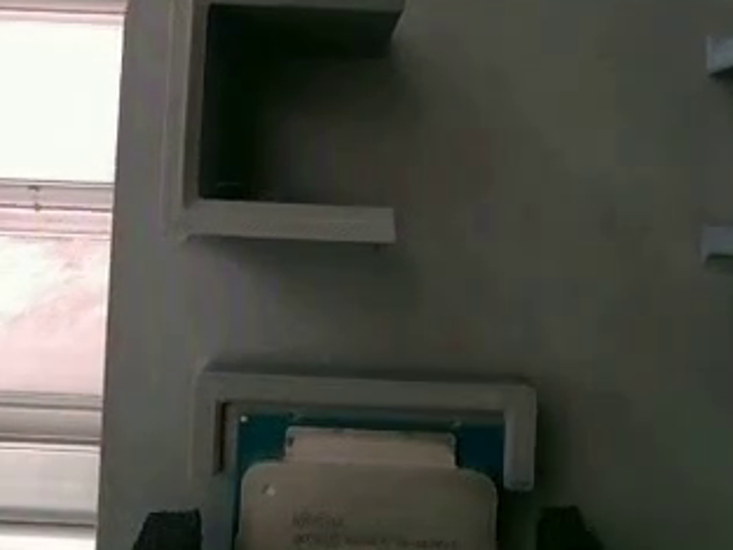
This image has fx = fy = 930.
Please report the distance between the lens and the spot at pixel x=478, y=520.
Approx. 0.160 metres
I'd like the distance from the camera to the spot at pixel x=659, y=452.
Approx. 0.177 metres
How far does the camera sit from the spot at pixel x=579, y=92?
Approx. 0.171 metres
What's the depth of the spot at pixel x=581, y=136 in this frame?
Approx. 0.172 metres
